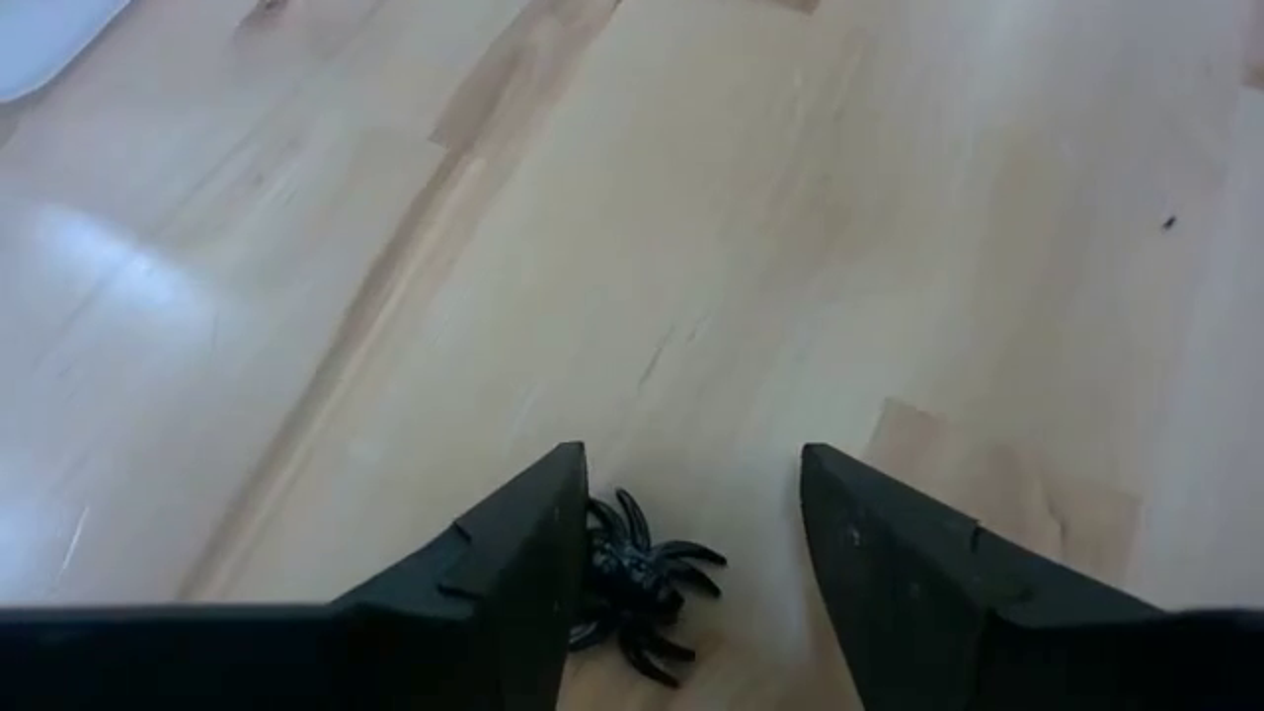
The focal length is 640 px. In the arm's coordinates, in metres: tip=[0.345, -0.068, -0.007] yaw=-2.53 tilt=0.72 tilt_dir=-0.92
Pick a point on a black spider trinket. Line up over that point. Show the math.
Black spider trinket: at (642, 585)
Where the gripper would land: (696, 476)
Error right in the image: about -0.010 m
Error up in the image: about -0.019 m
Image right, in the arm's axes = (cos(yaw), sin(yaw)) = (cos(-2.53), sin(-2.53)) = (-0.819, -0.574)
Image up, in the arm's axes = (-sin(yaw), cos(yaw)) = (0.574, -0.819)
Move = error right * image right + error up * image up = -0.010 * (-0.819, -0.574) + (-0.019) * (0.574, -0.819) = (-0.003, 0.021) m
Goal = tip + move = (0.345, -0.068) + (-0.003, 0.021) = (0.342, -0.047) m
Length of the move = sqrt((-0.003)^2 + 0.021^2) = 0.021 m
Lined up before the move (within 0.02 m)? 0.021 >= 0.02, so no
